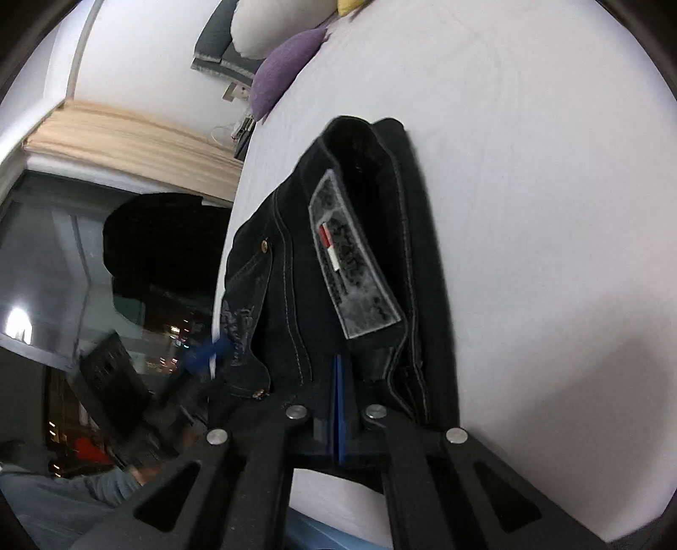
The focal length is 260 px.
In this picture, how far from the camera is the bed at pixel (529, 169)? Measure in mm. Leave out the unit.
89
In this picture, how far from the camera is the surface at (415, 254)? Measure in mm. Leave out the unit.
123
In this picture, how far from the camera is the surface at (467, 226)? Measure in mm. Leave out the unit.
114
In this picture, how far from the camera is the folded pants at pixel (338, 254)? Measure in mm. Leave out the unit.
135
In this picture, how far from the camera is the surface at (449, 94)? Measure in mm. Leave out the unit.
136
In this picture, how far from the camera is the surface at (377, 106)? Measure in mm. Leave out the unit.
209
